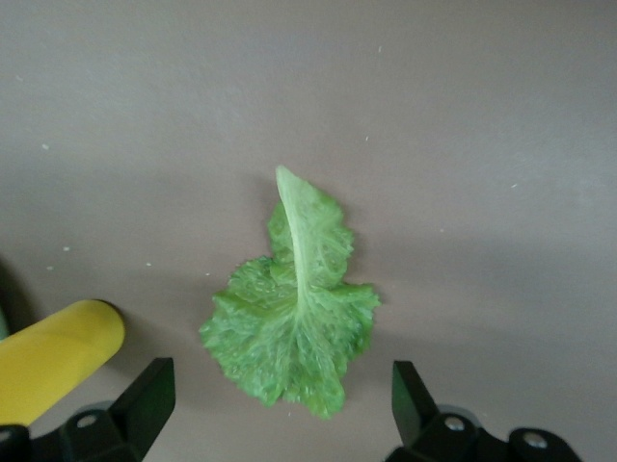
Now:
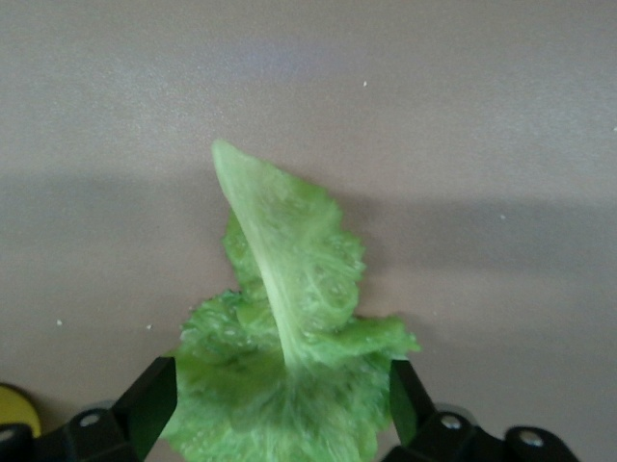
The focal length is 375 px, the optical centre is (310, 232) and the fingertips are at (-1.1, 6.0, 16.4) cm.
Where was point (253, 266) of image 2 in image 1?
[286, 240]
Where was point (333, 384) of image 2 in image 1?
[323, 323]
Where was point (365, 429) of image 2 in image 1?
[340, 358]
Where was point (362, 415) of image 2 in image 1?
[339, 348]
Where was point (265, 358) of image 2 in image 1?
[282, 301]
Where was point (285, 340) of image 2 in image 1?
[300, 287]
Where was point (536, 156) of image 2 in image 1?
[465, 196]
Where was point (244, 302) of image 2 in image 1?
[274, 264]
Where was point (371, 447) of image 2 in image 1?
[343, 369]
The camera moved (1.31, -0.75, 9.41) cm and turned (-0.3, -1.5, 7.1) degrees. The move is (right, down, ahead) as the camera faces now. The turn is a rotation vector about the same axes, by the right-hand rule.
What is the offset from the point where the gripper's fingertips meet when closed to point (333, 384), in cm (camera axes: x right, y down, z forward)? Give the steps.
Match in image 1: (323, 323)
Lens distortion: small
Without the rotation = (323, 323) rotated by (0.3, 1.5, -7.1) degrees = (344, 318)
Shift in y = 318 - 384 = -66 px
Pixels from centre = 318 - 232 = 86 px
Depth = (focal length · move down - pixels from centre · move ahead) / shift = (375 · (-0.75) - 86 · 9.41) / (-66) = (-281.25 - 809.26) / (-66) = -1090.51 / (-66) = 16.5 cm
Right of the camera = (x - centre x) · depth / focal length = (333 - 310) · 16.5 / 375 = 1.0 cm
Down from the camera = (y - centre y) · depth / focal length = (384 - 232) · 16.5 / 375 = 6.7 cm
From the fingertips = (right, down, depth) - fingertips = (1.0, 6.7, 16.5) - (-1.1, 6.0, 16.4) = (2.1, 0.7, 0.1) cm
Between the fingers? maybe
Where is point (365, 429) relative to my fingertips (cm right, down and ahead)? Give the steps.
Match in image 1: (340, 358)
Lens distortion: small
Without the rotation = (340, 358) rotated by (0.3, 1.5, -7.1) degrees = (365, 351)
Shift in y = 351 - 429 = -78 px
Pixels from centre = 351 - 232 = 119 px
Depth = (focal length · move down - pixels from centre · move ahead) / shift = (375 · (-0.75) - 119 · 9.41) / (-78) = (-281.25 - 1119.79) / (-78) = -1401.04 / (-78) = 18.0 cm
Right of the camera = (x - centre x) · depth / focal length = (365 - 310) · 18.0 / 375 = 2.6 cm
Down from the camera = (y - centre y) · depth / focal length = (429 - 232) · 18.0 / 375 = 9.5 cm
From the fingertips = (right, down, depth) - fingertips = (2.6, 9.5, 18.0) - (-1.1, 6.0, 16.4) = (3.7, 3.5, 1.6) cm
Between the fingers? no
